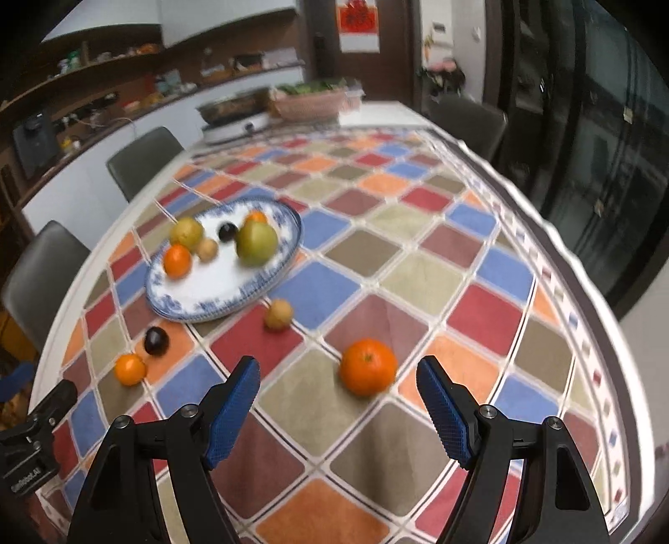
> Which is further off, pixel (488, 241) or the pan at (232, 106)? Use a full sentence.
Looking at pixel (488, 241) and the pan at (232, 106), the one further back is the pan at (232, 106).
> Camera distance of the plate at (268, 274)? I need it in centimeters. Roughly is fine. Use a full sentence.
The range from the camera to the plate at (268, 274) is 25 centimeters.
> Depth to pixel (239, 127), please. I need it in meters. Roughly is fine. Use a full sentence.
Looking through the camera, pixel (239, 127) is about 0.62 meters away.
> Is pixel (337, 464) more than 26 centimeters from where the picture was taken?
No.
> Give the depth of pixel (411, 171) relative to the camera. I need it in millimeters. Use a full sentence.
The camera sees pixel (411, 171) at a depth of 408 millimeters.
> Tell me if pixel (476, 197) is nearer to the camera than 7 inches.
No.
